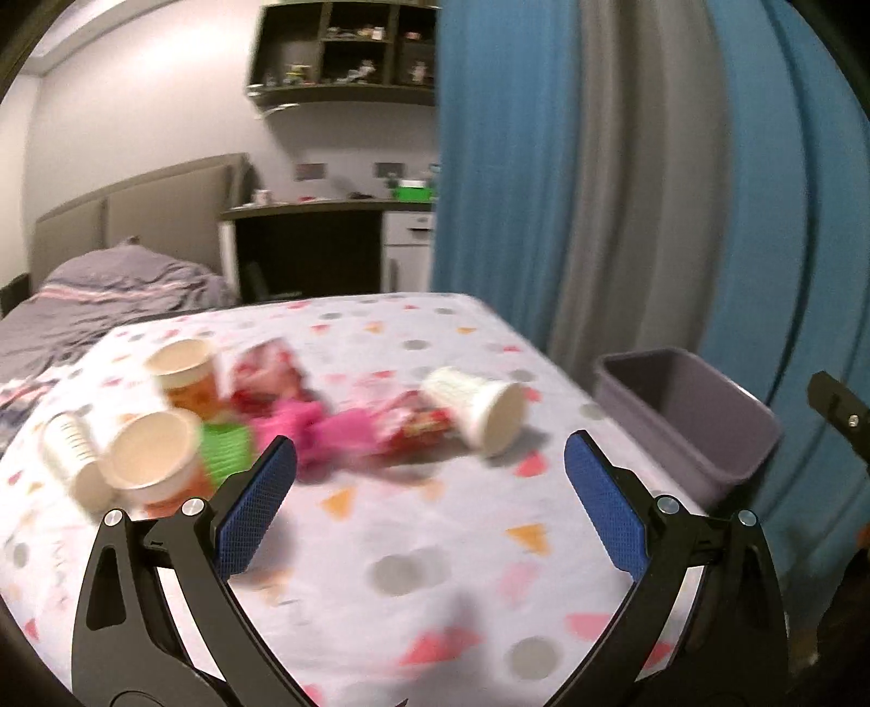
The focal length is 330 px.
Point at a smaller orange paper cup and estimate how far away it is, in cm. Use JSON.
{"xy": [179, 374], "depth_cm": 21.4}
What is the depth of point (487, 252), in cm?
92.4
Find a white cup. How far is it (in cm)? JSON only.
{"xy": [488, 411], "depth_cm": 24.5}
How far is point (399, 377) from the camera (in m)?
0.38
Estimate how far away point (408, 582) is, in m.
0.17
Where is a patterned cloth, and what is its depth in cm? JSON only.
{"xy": [454, 578], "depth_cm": 17.0}
